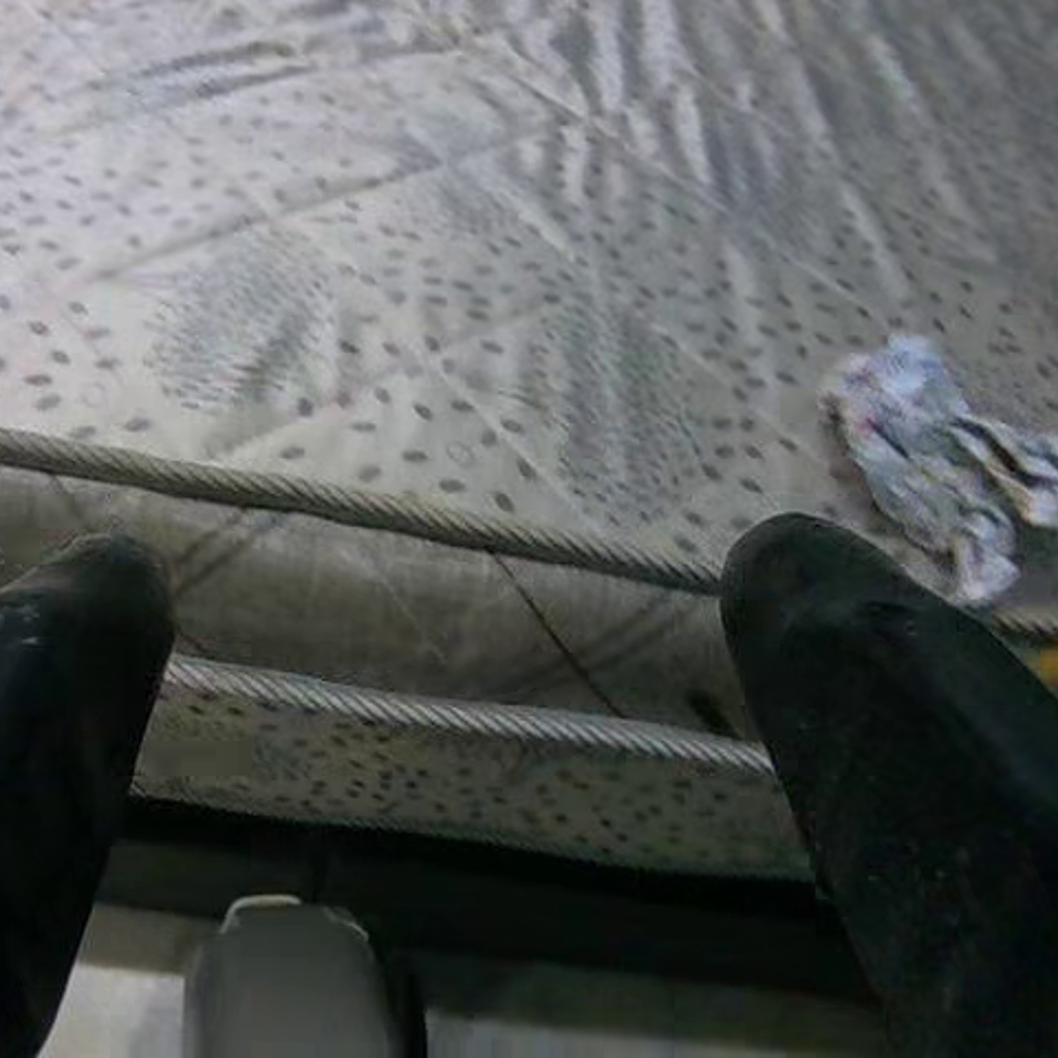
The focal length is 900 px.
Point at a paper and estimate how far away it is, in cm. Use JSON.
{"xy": [946, 461], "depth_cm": 29.8}
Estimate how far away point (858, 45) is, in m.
0.56
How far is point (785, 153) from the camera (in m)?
0.46
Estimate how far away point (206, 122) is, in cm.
40.8
